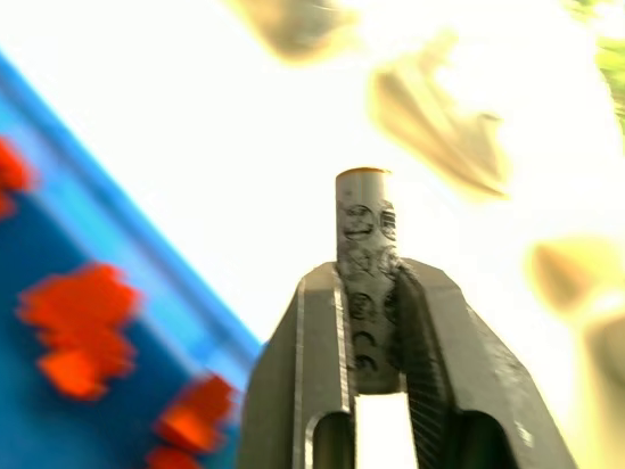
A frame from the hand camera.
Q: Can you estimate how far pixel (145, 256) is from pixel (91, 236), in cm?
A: 2.9 cm
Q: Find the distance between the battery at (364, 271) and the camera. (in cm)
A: 9.2 cm
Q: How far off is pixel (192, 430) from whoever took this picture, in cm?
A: 18.9 cm
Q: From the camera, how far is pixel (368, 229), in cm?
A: 9.5 cm
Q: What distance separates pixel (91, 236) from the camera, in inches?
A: 8.7 in
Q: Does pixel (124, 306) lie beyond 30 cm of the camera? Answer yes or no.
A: no
